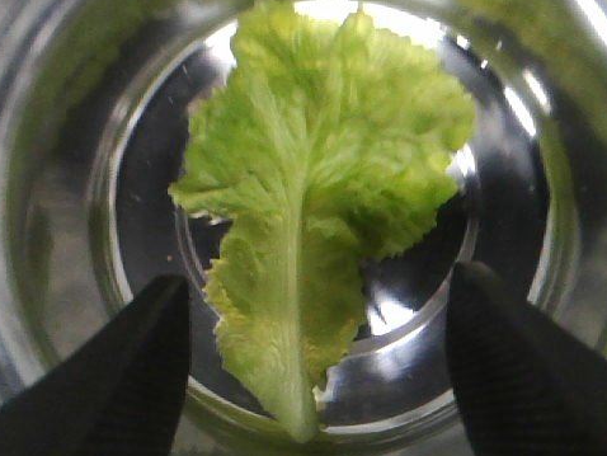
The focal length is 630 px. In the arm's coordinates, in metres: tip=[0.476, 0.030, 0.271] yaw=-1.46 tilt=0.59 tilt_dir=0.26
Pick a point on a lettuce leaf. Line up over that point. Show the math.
Lettuce leaf: at (325, 141)
Going straight down, the gripper lands at: (339, 297)
Offset right in the image ≈ -0.006 m
Offset up in the image ≈ 0.065 m
Image right, in the arm's axes = (cos(yaw), sin(yaw)) = (cos(-1.46), sin(-1.46)) = (0.111, -0.994)
Image up, in the arm's axes = (-sin(yaw), cos(yaw)) = (0.994, 0.111)
Move = offset right × image right + offset up × image up = -0.006 × (0.111, -0.994) + 0.065 × (0.994, 0.111) = (0.064, 0.013) m
Goal = tip + move = (0.476, 0.030) + (0.064, 0.013) = (0.540, 0.043) m
Length of the move = √(0.064² + 0.013²) = 0.065 m
Lined up before moving (within 0.02 m)? 0.065 ≥ 0.02, so no
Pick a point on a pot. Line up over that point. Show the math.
Pot: at (591, 175)
Going straight down, the gripper lands at: (339, 297)
Offset right in the image ≈ 0.088 m
Offset up in the image ≈ 0.043 m
Image right, in the arm's axes = (cos(yaw), sin(yaw)) = (cos(-1.46), sin(-1.46)) = (0.111, -0.994)
Image up, in the arm's axes = (-sin(yaw), cos(yaw)) = (0.994, 0.111)
Move = offset right × image right + offset up × image up = 0.088 × (0.111, -0.994) + 0.043 × (0.994, 0.111) = (0.053, -0.083) m
Goal = tip + move = (0.476, 0.030) + (0.053, -0.083) = (0.529, -0.053) m
Length of the move = √(0.053² + (-0.083)²) = 0.098 m
Lined up before moving (within 0.02 m)? 0.098 ≥ 0.02, so no
